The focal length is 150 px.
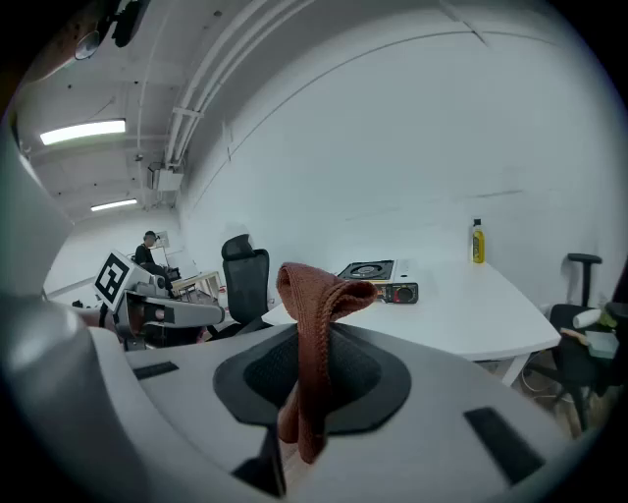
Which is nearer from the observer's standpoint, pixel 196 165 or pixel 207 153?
pixel 207 153

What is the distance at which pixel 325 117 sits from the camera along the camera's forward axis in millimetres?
787

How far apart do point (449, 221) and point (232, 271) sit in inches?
58.36

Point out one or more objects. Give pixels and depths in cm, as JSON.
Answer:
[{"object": "cloth", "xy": [318, 296], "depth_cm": 9.8}, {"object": "stove", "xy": [379, 276], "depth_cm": 50.6}]

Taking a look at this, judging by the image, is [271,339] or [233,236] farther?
[233,236]

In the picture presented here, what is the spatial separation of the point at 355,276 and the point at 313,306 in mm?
499

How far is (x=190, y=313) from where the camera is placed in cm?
14.8

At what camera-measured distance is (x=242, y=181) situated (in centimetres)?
141.2

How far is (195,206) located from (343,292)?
3.611 metres

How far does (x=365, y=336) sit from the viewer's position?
0.079 metres

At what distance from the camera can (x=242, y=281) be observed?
104.2 centimetres

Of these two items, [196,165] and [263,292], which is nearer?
[263,292]

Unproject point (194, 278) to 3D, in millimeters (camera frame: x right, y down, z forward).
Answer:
(-2212, 508, 2239)

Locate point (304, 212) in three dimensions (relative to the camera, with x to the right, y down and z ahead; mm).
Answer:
(-83, -280, 1068)

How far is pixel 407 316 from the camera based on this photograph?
0.369m

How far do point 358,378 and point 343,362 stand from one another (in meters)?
0.014

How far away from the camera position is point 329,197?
0.931 m

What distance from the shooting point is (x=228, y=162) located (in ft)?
4.980
